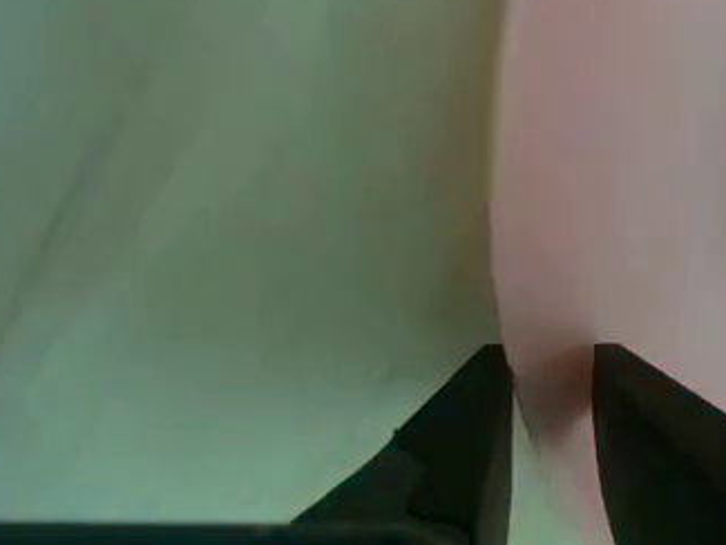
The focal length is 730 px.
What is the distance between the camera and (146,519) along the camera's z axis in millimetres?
101

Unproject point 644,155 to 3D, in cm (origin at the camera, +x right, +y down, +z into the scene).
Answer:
(3.8, -1.6, 9.3)

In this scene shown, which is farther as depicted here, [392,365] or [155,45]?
[392,365]

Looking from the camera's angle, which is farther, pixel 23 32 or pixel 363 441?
pixel 363 441

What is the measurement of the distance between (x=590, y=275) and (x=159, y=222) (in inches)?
2.21

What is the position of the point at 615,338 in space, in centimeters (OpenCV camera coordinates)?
(3.7, 1.0, 10.2)

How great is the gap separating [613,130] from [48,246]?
69mm

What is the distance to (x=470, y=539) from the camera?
0.186ft

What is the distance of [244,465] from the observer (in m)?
0.101

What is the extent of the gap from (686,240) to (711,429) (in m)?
0.036

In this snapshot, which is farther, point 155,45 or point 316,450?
point 316,450

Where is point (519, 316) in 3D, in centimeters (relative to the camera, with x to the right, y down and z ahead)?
(2.2, 0.6, 9.9)

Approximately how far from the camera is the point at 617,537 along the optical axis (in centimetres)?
8.4

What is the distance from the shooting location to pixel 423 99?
0.088m

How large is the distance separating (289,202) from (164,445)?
35mm

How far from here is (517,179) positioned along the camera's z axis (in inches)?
3.63

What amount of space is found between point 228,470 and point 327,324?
0.93 inches

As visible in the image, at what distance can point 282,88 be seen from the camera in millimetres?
85

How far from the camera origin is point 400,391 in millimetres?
103

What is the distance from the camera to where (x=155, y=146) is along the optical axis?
85 millimetres

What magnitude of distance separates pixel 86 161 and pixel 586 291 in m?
0.065
